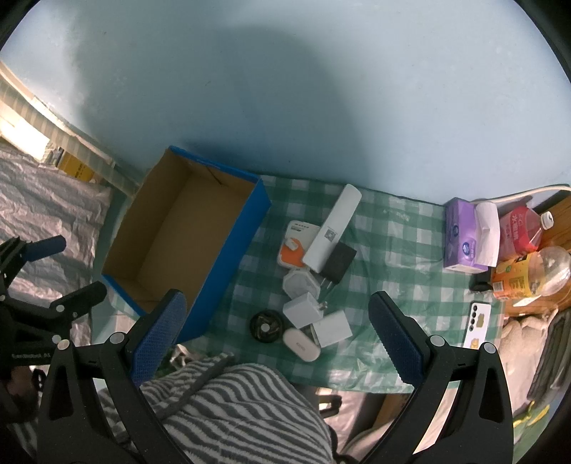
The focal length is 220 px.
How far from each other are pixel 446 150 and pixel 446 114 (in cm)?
7.5

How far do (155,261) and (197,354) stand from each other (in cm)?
22.8

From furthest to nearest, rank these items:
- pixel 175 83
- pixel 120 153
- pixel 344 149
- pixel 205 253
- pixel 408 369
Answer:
pixel 120 153, pixel 205 253, pixel 344 149, pixel 175 83, pixel 408 369

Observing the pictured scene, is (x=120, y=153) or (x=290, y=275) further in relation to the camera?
(x=120, y=153)

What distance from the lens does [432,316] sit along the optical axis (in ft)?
1.10

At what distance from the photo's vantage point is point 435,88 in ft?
0.53

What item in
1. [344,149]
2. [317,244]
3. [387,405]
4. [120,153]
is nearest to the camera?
[344,149]

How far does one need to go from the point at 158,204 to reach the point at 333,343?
17.64 inches

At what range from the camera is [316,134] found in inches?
12.38

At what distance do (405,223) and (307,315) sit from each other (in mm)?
265

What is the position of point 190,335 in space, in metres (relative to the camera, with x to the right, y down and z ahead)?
(-0.152, 0.180, 0.333)

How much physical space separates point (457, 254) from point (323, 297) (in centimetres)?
27.5

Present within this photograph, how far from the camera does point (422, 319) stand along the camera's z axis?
1.105 feet

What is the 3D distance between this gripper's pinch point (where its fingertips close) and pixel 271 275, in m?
0.28

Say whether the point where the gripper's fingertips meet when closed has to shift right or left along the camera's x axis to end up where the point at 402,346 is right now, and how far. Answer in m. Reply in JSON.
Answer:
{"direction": "right", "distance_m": 0.049}

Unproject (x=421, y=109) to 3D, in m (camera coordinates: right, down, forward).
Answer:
(0.179, -0.153, 0.199)

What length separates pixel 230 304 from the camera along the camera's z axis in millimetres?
402

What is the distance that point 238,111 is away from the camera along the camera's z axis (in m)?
0.30

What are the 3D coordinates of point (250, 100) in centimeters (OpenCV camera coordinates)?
(-3.8, -18.7, 27.2)

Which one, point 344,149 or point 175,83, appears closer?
point 175,83

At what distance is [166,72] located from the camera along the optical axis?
22.5 centimetres

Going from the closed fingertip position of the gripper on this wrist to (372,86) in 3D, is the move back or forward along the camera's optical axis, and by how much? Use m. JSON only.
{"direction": "forward", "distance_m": 0.069}

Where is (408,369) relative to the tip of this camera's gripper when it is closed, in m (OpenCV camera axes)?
(0.050, 0.017, -0.067)

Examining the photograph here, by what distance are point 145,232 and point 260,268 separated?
0.27 meters

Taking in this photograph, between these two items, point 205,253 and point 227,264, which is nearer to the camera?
point 227,264

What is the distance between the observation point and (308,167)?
412 mm

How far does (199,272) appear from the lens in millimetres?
426
